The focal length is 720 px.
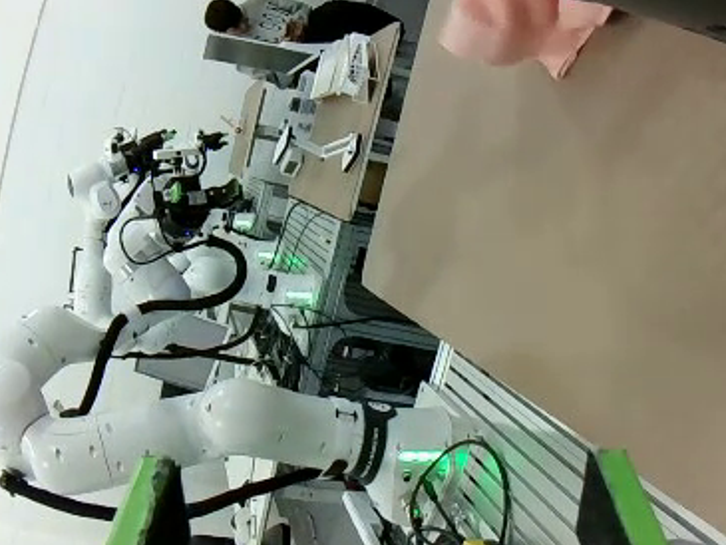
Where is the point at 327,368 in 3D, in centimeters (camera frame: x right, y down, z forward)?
(-11.3, 30.6, 227.3)

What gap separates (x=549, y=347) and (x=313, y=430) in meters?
0.471

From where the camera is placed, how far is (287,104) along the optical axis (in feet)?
12.125

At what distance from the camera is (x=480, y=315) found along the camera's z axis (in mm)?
797

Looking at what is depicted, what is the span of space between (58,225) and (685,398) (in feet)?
13.872

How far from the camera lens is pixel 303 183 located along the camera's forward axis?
106.44 inches

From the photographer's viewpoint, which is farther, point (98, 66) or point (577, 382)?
point (98, 66)

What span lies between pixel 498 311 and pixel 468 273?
101mm

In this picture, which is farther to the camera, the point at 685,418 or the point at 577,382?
the point at 577,382

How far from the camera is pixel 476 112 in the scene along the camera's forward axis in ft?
3.026

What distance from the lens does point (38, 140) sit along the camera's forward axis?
3.980m

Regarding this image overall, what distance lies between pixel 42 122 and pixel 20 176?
0.350 m

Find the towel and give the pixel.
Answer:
(514, 16)

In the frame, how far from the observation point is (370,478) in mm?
1074

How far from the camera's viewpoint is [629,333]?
0.540 metres

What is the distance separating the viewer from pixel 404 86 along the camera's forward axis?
83.05 inches

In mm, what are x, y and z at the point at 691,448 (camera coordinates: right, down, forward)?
(223, 120, 445)
